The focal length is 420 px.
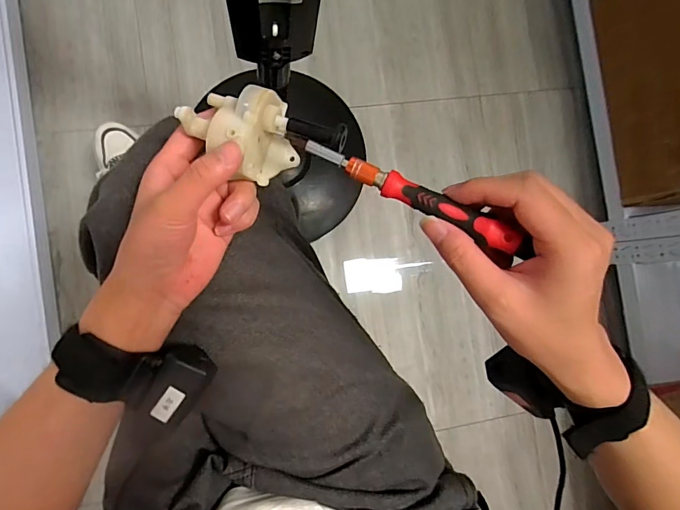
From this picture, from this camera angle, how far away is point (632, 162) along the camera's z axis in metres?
0.962

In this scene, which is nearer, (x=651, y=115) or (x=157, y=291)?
(x=157, y=291)

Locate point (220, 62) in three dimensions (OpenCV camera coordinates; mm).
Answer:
(-278, -448, 987)

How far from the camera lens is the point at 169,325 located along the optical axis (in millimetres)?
299

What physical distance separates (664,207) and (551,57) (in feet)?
1.663

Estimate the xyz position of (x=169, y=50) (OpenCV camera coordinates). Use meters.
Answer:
(-0.393, -0.471, 0.978)

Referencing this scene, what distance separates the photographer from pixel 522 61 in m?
1.125

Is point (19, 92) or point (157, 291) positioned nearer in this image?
point (157, 291)

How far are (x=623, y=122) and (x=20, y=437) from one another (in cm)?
122.9

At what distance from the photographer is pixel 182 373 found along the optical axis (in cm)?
28.2

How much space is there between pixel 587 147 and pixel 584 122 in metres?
0.063

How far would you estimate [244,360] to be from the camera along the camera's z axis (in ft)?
1.083

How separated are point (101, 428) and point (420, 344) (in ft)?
2.718

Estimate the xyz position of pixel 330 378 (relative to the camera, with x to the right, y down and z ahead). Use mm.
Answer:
(-8, 102, 348)

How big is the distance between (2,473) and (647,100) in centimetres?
119.9

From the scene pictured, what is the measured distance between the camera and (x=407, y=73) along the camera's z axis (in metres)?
1.045

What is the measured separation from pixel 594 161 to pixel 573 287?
3.201 ft

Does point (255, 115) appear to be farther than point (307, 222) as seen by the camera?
No

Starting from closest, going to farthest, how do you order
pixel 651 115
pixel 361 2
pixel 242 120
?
1. pixel 242 120
2. pixel 651 115
3. pixel 361 2

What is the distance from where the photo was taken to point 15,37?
32.70 inches

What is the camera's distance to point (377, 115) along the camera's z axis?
1031mm

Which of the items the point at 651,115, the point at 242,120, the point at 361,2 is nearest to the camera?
the point at 242,120

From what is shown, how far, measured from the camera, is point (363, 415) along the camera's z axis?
1.181 feet
